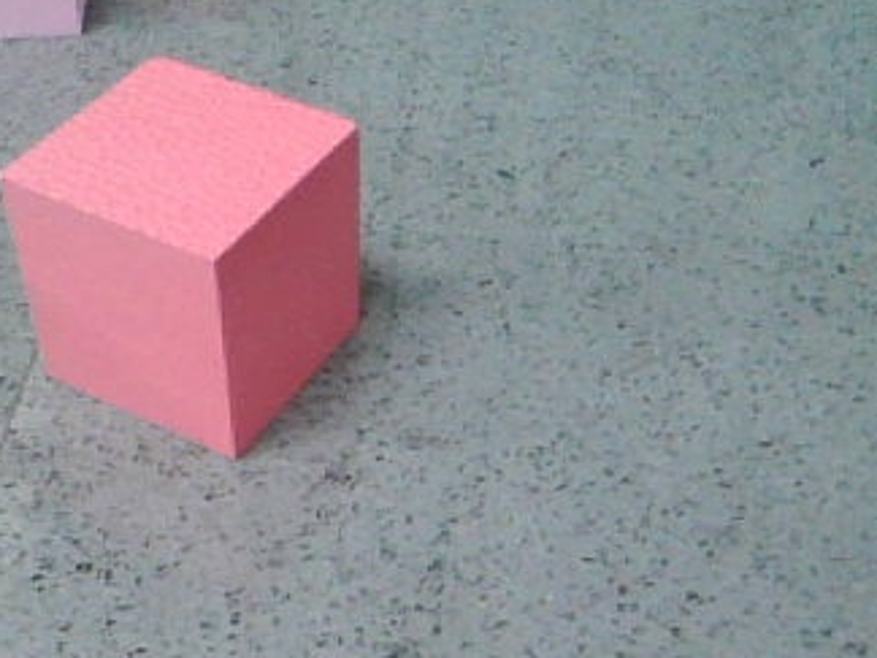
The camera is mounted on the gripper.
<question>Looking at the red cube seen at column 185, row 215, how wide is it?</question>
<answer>Approximately 95 mm.</answer>
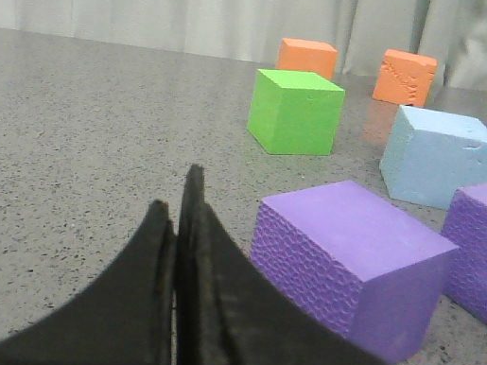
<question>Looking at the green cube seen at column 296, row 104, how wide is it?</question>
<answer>Approximately 82 mm.</answer>
